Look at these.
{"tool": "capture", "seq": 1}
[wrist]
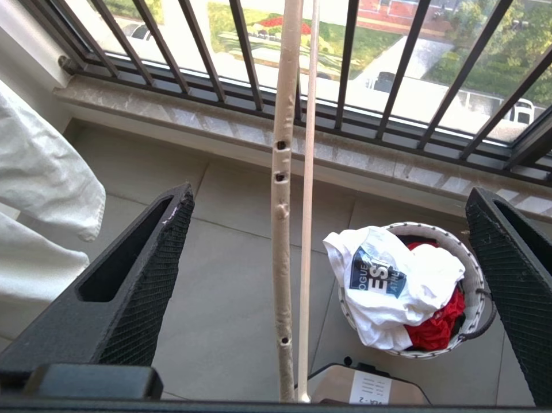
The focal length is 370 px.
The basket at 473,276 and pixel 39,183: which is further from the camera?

basket at 473,276

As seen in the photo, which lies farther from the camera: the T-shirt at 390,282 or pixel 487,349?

pixel 487,349

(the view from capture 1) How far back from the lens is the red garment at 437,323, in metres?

0.901

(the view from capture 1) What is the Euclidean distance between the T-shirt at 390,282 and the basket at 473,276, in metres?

0.245

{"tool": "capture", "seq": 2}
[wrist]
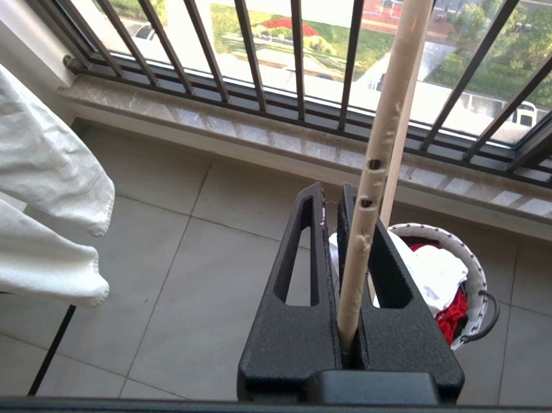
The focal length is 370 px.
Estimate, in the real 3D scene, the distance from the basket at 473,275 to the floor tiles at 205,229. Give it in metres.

0.900

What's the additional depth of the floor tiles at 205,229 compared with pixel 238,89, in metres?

0.226

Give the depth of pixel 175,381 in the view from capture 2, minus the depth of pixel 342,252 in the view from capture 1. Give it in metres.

0.347

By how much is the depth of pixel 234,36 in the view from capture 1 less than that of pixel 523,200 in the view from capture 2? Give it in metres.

0.139

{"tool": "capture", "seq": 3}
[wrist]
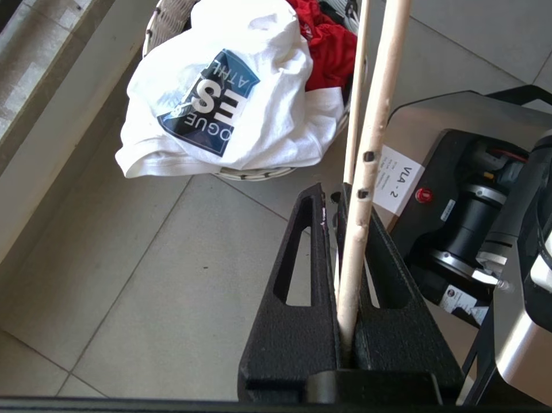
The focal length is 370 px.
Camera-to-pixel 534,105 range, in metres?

0.688

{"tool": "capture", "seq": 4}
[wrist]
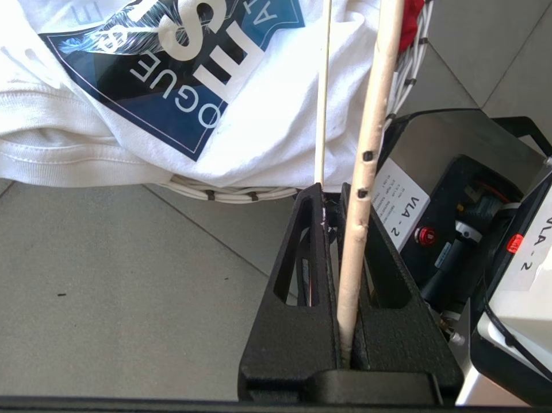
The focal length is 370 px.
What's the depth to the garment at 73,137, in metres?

0.226

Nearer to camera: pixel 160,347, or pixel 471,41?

pixel 160,347

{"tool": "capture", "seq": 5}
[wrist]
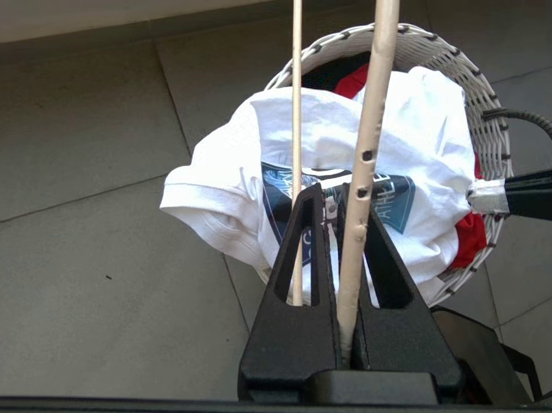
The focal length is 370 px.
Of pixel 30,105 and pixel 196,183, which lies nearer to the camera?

pixel 196,183

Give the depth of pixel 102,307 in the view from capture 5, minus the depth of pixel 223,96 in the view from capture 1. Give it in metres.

-0.472

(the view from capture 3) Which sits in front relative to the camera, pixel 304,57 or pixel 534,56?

pixel 304,57

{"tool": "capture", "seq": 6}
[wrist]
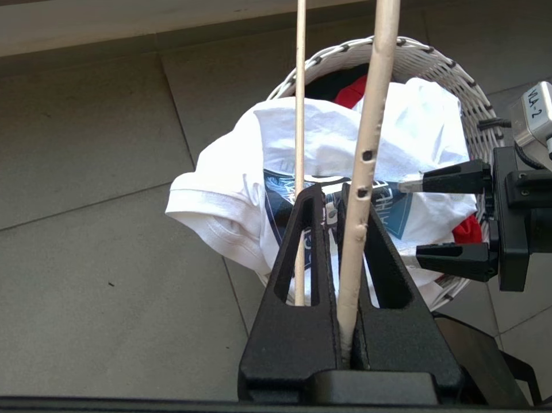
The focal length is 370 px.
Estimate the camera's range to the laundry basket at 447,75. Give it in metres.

0.477

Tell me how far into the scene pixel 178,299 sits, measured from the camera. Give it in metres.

0.712

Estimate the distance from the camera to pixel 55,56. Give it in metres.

0.612

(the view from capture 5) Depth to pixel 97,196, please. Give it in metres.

0.665

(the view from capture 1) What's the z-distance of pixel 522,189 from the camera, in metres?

1.056

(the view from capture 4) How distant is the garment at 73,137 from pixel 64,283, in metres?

0.426

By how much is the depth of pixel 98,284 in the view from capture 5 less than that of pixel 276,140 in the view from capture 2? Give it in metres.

0.520

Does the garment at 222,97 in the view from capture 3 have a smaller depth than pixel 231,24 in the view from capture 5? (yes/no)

yes

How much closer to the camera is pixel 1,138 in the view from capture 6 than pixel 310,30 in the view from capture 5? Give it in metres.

0.109

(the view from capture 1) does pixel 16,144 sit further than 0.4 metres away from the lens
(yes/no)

yes

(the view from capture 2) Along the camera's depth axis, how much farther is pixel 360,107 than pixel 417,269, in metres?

0.199

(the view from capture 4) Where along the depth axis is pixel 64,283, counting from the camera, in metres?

0.573

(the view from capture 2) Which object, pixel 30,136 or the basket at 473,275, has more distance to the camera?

basket at 473,275

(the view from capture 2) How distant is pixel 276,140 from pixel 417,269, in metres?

0.585

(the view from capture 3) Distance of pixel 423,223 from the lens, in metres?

0.651

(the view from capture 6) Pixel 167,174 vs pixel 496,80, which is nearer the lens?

pixel 167,174

